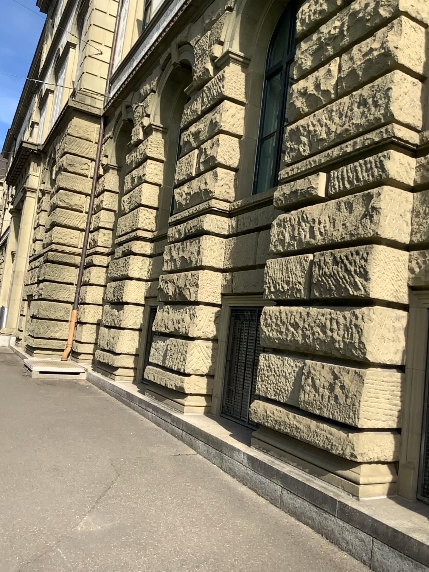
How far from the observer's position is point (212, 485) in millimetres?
4422

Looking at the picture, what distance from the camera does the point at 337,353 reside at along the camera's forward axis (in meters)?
4.07

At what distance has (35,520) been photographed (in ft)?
10.9

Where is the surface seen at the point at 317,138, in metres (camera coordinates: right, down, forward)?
(1.07, -1.45, 4.89)

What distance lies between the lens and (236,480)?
14.9ft

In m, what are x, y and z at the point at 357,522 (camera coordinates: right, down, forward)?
(1.04, 1.76, 3.45)

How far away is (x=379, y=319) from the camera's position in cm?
388

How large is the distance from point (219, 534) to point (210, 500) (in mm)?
576

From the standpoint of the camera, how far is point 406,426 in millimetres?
3830

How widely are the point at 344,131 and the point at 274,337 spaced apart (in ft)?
7.01

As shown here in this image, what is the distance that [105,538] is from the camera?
10.8 feet

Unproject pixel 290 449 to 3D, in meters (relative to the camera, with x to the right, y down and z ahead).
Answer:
(0.73, 1.62, 4.54)

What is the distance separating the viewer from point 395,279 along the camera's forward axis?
3928 millimetres

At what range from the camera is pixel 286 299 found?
4.80 meters

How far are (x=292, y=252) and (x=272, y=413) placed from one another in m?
1.64

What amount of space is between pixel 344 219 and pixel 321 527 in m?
2.57

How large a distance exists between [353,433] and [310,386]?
598 mm
